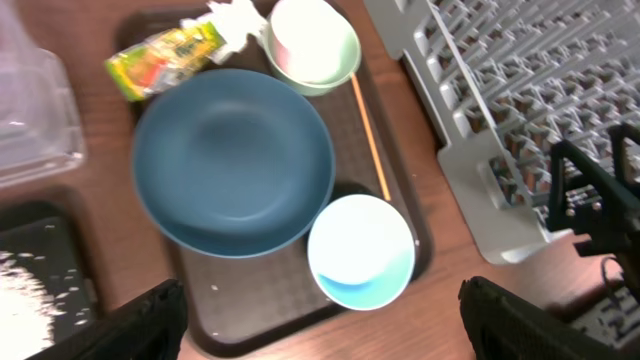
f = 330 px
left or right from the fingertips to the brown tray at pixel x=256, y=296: Left
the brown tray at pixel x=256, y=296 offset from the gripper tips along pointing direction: 19.1 centimeters
